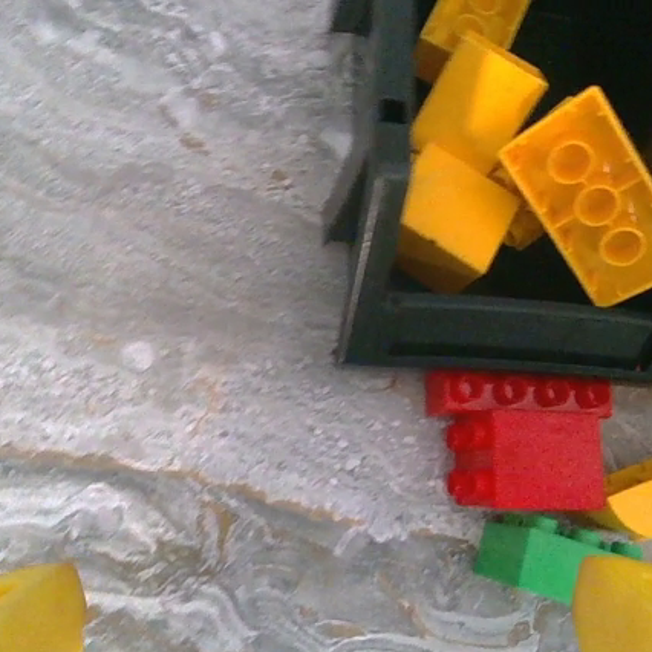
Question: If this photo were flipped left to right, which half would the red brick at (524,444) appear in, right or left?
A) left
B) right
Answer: A

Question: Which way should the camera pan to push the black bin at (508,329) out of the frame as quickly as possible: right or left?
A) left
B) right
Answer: A

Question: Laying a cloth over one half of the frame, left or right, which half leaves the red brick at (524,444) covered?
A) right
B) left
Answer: A

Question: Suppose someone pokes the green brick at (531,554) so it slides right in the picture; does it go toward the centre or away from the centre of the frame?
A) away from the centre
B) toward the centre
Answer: A

